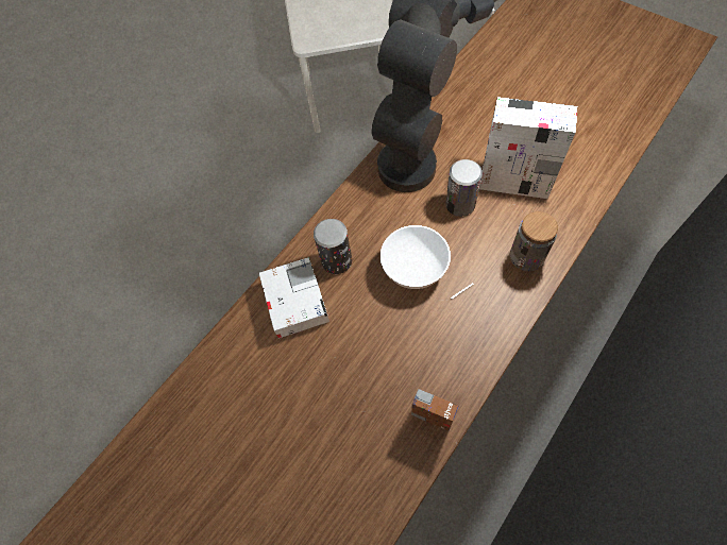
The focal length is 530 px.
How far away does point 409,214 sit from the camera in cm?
118.2

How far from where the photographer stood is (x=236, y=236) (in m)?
2.281

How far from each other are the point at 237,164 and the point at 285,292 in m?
1.555

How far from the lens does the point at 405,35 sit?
0.953m

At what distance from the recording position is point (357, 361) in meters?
1.034

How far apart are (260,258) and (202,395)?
1238 mm

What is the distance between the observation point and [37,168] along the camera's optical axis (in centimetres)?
253.3

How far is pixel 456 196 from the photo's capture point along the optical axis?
1104 mm

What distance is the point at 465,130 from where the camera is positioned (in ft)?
4.199

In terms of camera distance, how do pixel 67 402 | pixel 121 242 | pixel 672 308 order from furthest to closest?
1. pixel 121 242
2. pixel 67 402
3. pixel 672 308

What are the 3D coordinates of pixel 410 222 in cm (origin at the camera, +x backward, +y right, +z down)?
(-117.2, 10.5, -11.0)

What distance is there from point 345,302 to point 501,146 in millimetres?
445

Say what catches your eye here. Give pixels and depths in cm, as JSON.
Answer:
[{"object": "jar", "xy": [534, 241], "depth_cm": 99.4}, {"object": "box", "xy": [293, 297], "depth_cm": 105.9}, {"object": "can", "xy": [462, 187], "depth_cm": 107.1}]

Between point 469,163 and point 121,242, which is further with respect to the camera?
point 121,242

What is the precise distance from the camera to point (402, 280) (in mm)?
1095

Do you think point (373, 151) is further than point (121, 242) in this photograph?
No

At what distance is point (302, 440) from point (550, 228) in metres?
0.610

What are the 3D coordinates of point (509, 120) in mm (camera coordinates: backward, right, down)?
(-1006, 278, -289)
